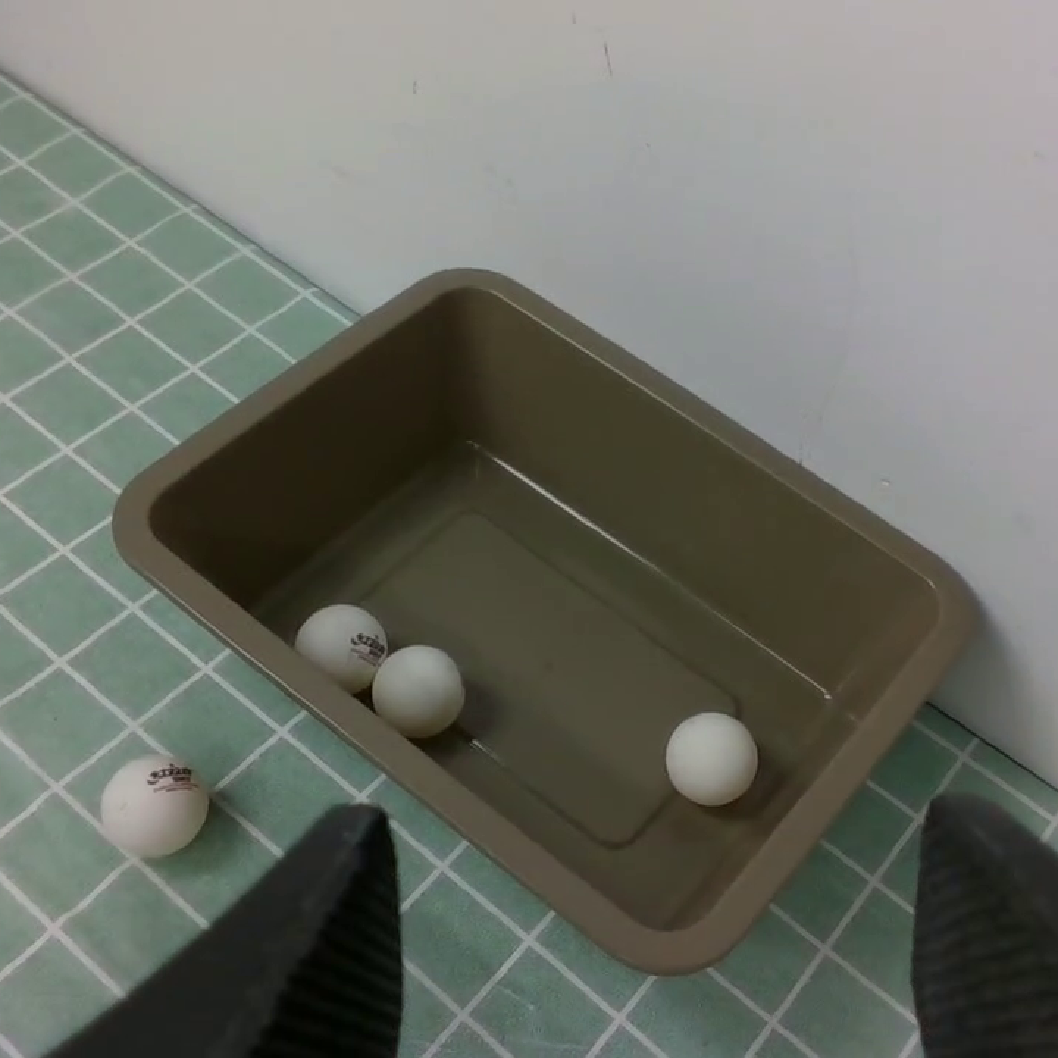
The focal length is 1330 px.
Prompt: Determine whether the table tennis ball at column 710, row 744 is narrower than 0.9 inches. Return a boolean.
Response: False

Prompt: Depth reading at the table tennis ball at column 710, row 744? Give it in inches. Roughly is fine.
Response: 22

